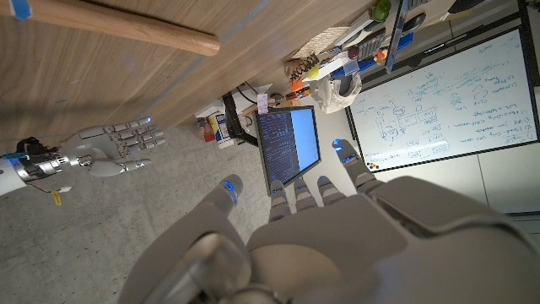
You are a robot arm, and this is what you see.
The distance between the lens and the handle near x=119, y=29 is 0.258 m.
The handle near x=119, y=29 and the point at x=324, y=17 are 0.438 m apart.
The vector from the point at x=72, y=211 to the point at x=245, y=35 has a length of 0.899 m.
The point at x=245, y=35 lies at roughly 0.429 m from the camera.
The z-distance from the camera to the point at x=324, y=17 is 0.471 m.
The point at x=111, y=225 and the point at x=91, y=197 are 0.137 m apart.
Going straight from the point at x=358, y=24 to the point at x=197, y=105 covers 0.647 m.
